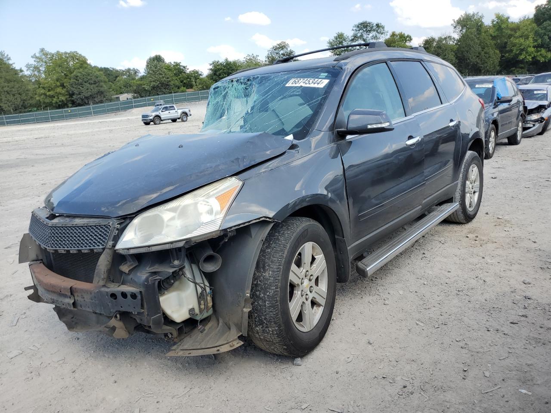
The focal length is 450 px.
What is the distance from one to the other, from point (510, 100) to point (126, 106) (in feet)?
192

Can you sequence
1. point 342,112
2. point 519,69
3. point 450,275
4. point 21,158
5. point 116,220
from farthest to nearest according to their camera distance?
point 519,69
point 21,158
point 450,275
point 342,112
point 116,220

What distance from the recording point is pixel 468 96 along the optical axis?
5285 millimetres

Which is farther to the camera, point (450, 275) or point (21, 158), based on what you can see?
point (21, 158)

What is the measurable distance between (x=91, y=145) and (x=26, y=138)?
35.4ft

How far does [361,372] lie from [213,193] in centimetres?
138

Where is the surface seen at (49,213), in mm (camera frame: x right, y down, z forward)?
(-1358, 43, 2707)

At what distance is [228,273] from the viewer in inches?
97.2

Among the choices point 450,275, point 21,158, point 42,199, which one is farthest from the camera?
point 21,158

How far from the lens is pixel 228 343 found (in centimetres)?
246

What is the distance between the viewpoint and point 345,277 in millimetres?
3270

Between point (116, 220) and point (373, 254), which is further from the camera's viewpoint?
point (373, 254)

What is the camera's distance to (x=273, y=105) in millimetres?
3479

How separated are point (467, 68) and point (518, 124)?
6919cm

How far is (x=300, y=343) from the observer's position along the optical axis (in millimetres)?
2723

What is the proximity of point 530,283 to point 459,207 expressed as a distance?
1.45 m

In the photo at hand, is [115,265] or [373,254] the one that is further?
[373,254]

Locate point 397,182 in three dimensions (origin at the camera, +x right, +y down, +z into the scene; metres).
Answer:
(0.99, -0.20, 3.65)

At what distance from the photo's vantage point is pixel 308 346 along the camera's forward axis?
2.79 metres

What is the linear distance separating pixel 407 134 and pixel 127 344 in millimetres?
2734

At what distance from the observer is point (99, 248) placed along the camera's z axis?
7.61 feet

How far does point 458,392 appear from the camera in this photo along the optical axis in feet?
8.00

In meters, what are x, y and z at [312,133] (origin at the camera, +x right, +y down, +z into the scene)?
(0.25, -0.49, 3.03)
